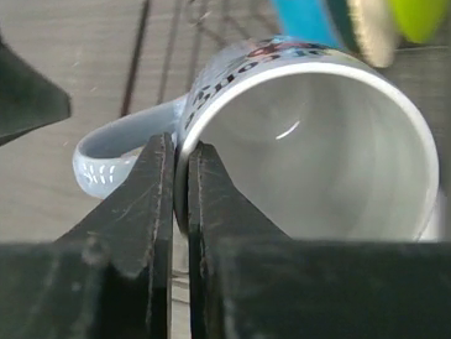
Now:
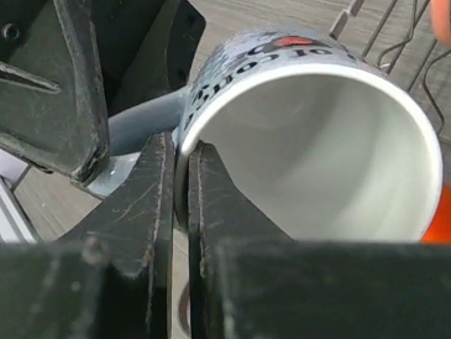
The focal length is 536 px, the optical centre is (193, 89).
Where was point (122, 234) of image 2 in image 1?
on the gripper
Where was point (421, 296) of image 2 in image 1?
on the gripper
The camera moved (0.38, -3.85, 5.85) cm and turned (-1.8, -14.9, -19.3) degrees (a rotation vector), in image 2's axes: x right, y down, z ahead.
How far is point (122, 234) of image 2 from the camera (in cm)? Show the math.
In image 1: it moves with the camera, so can't triangulate
Estimated depth ≈ 8.2 cm
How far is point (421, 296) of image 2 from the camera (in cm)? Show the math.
In image 1: it moves with the camera, so can't triangulate
Estimated depth ≈ 3.2 cm
